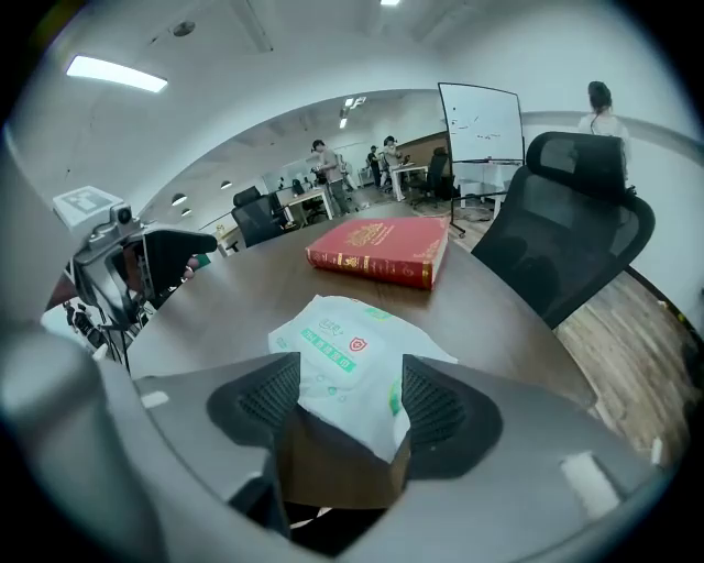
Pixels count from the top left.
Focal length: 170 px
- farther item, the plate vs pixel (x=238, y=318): not in this picture
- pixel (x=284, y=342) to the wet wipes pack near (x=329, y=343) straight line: 6.5 cm
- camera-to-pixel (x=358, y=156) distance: 389.8 cm
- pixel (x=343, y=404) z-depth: 11.0 cm
